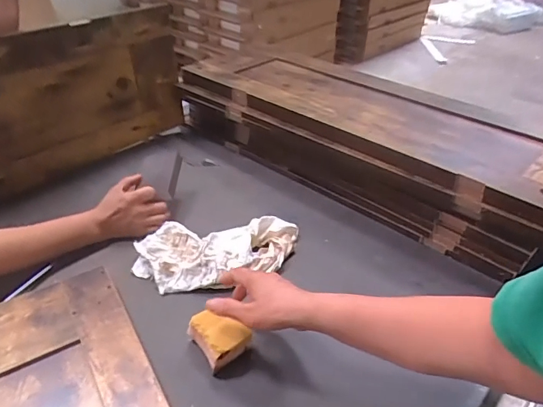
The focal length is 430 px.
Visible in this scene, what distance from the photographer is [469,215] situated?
679 mm

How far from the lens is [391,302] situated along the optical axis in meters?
0.450

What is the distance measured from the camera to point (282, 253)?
27.69 inches

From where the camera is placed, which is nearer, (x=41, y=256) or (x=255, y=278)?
(x=255, y=278)

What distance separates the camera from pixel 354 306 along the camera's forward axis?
1.502 ft

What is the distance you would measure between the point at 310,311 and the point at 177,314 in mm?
246

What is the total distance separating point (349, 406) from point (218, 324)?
187 mm

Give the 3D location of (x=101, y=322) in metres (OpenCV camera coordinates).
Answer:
(-0.220, 0.155, 0.571)

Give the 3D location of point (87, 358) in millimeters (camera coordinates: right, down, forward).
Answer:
(-223, 188, 532)

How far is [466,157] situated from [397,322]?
0.374 meters

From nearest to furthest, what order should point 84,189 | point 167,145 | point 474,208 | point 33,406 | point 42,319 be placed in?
point 33,406, point 42,319, point 474,208, point 84,189, point 167,145

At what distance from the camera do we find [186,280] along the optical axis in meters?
0.661

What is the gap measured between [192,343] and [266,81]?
631 mm

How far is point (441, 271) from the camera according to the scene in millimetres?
696

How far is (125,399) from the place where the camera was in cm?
49.3

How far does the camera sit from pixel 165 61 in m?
1.032

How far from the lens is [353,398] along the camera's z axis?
0.524 meters

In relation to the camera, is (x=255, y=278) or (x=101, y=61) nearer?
(x=255, y=278)

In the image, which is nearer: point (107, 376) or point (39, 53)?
point (107, 376)

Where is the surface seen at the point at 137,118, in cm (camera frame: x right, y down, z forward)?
(-31.5, -20.1, 104.5)

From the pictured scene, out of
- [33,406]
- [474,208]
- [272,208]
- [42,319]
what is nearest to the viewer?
[33,406]

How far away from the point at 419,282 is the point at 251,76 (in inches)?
24.15

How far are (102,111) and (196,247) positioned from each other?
475 millimetres
